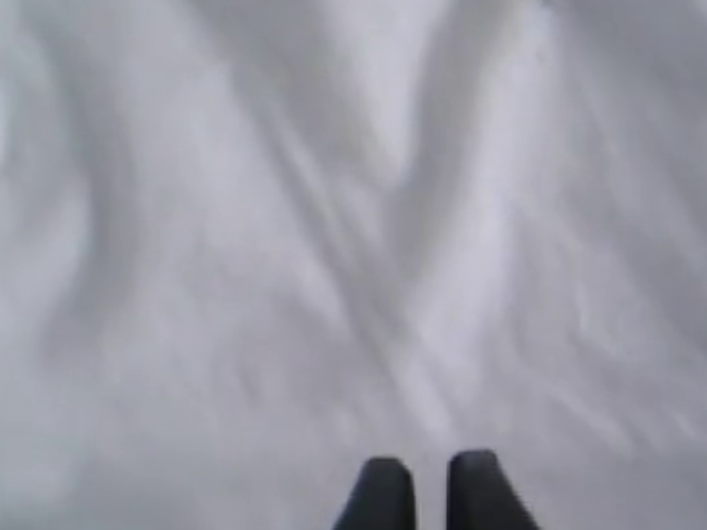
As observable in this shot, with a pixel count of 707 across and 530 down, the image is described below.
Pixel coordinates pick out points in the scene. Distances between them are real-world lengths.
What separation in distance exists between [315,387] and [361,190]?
0.040 metres

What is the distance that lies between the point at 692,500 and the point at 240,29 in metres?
0.124

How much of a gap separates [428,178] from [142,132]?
2.30 inches

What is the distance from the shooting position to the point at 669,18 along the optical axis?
6.58 inches

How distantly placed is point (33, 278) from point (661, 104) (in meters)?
0.130

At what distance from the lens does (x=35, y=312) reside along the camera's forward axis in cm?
20.1

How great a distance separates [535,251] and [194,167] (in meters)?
0.069

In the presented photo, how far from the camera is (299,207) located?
0.186 meters

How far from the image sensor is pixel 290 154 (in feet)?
0.610

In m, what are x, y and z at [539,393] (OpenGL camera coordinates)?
(0.035, -0.024, -0.177)

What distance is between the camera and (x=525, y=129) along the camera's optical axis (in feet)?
0.572

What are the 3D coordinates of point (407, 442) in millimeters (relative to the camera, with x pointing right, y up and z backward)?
(10, -35, -184)

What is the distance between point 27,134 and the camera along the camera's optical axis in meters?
0.199

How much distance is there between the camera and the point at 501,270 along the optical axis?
177 millimetres

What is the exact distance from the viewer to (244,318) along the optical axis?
19.0cm

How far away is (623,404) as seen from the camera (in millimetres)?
173

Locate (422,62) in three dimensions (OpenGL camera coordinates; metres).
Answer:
(0.013, 0.038, -0.178)

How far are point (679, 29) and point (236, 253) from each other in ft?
0.308
